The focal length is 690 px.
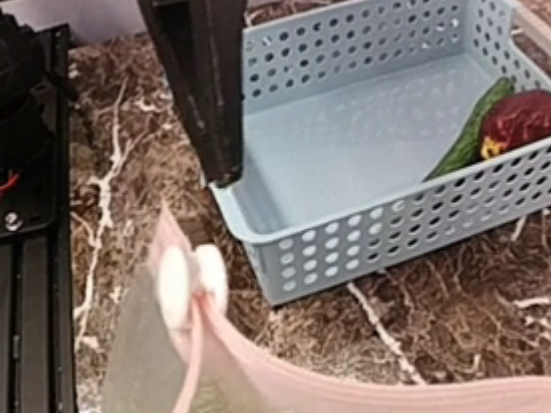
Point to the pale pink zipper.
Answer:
(429,399)

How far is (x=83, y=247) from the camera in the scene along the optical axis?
509 mm

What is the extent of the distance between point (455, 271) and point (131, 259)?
0.234 m

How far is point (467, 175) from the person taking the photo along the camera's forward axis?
417mm

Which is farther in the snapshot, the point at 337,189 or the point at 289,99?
the point at 289,99

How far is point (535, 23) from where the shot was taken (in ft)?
1.686

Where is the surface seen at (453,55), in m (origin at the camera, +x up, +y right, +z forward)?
(0.138, 0.167, 0.614)

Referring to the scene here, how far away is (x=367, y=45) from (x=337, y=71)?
0.114ft

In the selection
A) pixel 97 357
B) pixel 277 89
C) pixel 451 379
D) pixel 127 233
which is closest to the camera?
pixel 451 379

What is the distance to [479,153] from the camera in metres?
0.498

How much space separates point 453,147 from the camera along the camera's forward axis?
0.509 meters

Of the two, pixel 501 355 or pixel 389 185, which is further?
pixel 389 185

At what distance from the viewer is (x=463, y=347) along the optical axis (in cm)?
42.6

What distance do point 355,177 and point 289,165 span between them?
5.4 centimetres

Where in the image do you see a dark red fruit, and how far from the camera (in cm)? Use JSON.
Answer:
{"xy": [525, 121], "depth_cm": 45.9}

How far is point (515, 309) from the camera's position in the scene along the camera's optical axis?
1.450 ft

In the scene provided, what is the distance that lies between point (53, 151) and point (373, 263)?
0.974 feet

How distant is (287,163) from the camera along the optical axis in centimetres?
54.3

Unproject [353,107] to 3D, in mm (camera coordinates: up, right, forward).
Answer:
(83, 67, 579)
